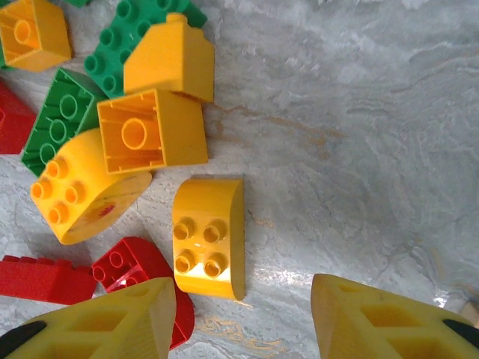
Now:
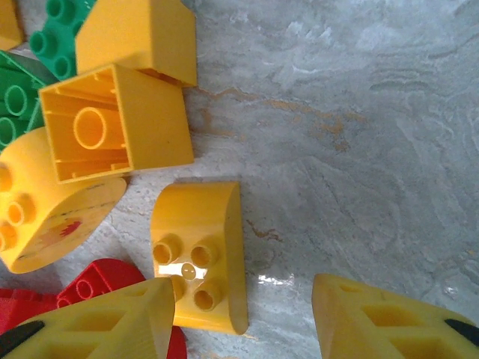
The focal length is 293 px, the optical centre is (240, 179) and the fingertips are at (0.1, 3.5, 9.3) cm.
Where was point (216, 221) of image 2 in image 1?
[224, 210]
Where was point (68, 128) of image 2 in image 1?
[117, 133]
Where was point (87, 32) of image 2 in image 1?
[133, 61]
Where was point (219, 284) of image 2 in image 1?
[224, 258]
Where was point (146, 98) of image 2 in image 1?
[176, 112]
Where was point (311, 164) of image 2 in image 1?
[300, 168]
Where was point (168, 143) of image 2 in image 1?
[190, 147]
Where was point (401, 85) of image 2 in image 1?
[369, 111]
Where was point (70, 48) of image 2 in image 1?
[116, 69]
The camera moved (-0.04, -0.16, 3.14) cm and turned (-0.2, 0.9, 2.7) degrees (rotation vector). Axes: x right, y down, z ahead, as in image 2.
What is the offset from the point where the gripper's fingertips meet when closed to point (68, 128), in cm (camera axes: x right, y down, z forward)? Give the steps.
Match in image 1: (117, 133)
Lens distortion: small
Without the rotation = (117, 133) rotated by (0.2, -0.9, -2.7) degrees = (109, 138)
Shift in x = 109 - 68 = 41 px
Pixels from centre = 109 - 240 = -131 px
Depth = (focal length * move right - pixels from centre * move ahead) / shift = (293 * (-0.04) - (-131) * 3.14) / 41 = (-11.72 - (-411.34)) / 41 = 399.62 / 41 = 9.7 cm
Right of the camera = (x - centre x) * depth / focal length = (68 - 240) * 9.7 / 293 = -5.7 cm
Down from the camera = (y - centre y) * depth / focal length = (128 - 179) * 9.7 / 293 = -1.7 cm
From the fingertips = (right, down, depth) - fingertips = (-5.7, -1.7, 9.7) - (0.1, 3.5, 9.3) = (-5.8, -5.2, 0.4) cm
Between the fingers? no
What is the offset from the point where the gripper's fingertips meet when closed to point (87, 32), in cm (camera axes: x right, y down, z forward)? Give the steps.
Match in image 1: (133, 61)
Lens distortion: small
Without the rotation = (133, 61) rotated by (0.2, -0.9, -2.7) degrees = (122, 64)
Shift in x = 122 - 87 = 35 px
Pixels from centre = 122 - 240 = -118 px
Depth = (focal length * move right - pixels from centre * move ahead) / shift = (293 * (-0.04) - (-118) * 3.14) / 35 = (-11.72 - (-370.52)) / 35 = 358.8 / 35 = 10.3 cm
Right of the camera = (x - centre x) * depth / focal length = (87 - 240) * 10.3 / 293 = -5.4 cm
Down from the camera = (y - centre y) * depth / focal length = (32 - 179) * 10.3 / 293 = -5.2 cm
From the fingertips = (right, down, depth) - fingertips = (-5.4, -5.2, 10.3) - (0.1, 3.5, 9.3) = (-5.5, -8.7, 1.0) cm
Between the fingers? no
